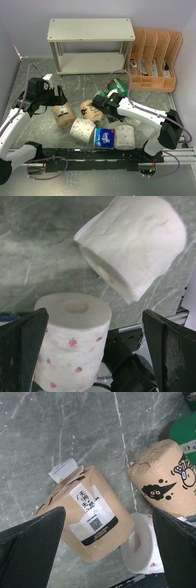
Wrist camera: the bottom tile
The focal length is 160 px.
How far ahead of the fingertips is the labelled brown roll at (88, 518), measured along the gripper's pointing direction?
0.028 m
Estimate how far the cartoon brown roll at (167, 484) sits to the left or right of the gripper tips.
right 0.087 m
Measure the sideways offset of the labelled brown roll at (88, 518) from the jaws.
left 0.037 m
How much further along its pointing direction must the tool tip go to reach the level of the cartoon brown roll at (167, 484)?
0.100 m
